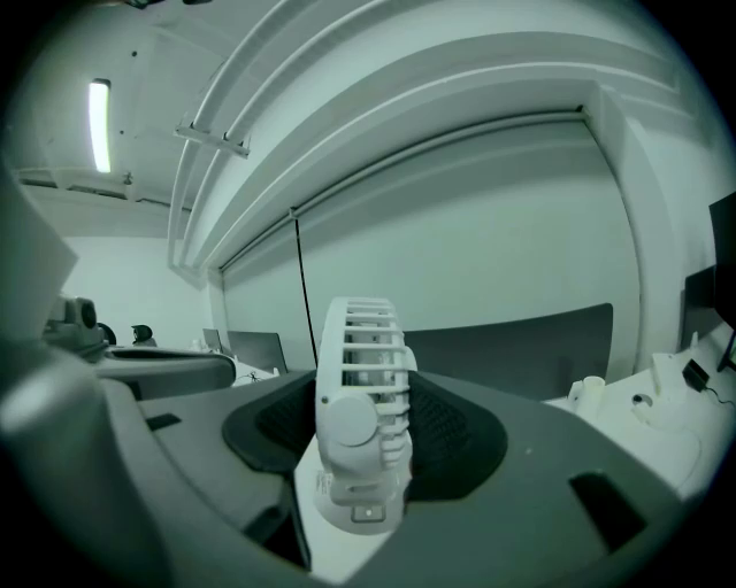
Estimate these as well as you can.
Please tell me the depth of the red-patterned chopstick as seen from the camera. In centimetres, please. Not in this picture.
